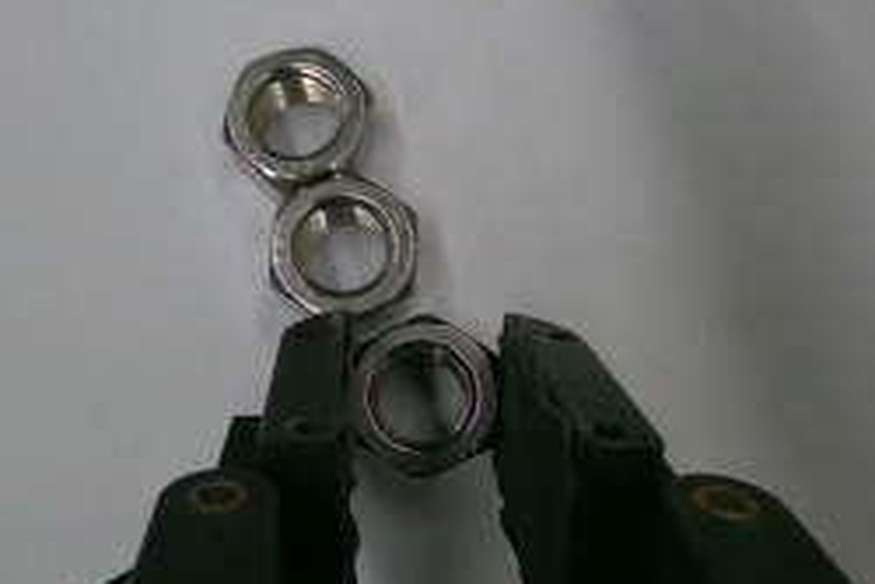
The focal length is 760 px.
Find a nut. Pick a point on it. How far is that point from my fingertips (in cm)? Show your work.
Where the fingertips would meet: pixel (408, 376), depth ≈ 11.2 cm
Nut: pixel (295, 78), depth ≈ 11.8 cm
Forward = object depth − fingertip depth = 11.8 − 11.2 = 0.6 cm
Right of the fingertips ≈ -1.7 cm
Down from the fingertips ≈ -4.6 cm
Distance = √(forward² + right² + down²) = √(0.6² + (-1.7)² + (-4.6)²) = 4.9 cm
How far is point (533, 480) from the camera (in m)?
0.081
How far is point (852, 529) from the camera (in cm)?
10.6
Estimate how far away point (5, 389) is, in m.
0.117
